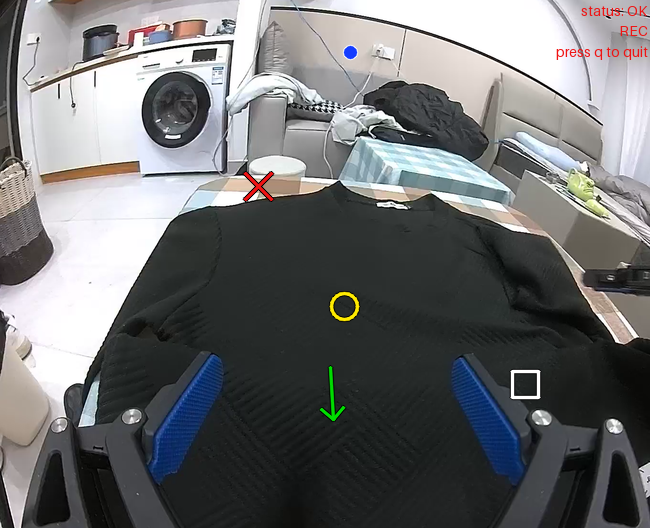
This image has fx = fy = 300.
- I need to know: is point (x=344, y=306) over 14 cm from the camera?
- yes
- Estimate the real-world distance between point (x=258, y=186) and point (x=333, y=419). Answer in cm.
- approximately 46.8 cm
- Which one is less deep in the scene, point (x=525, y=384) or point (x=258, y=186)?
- point (x=525, y=384)
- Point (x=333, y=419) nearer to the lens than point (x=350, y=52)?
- yes
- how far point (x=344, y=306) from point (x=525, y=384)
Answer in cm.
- approximately 20.6 cm
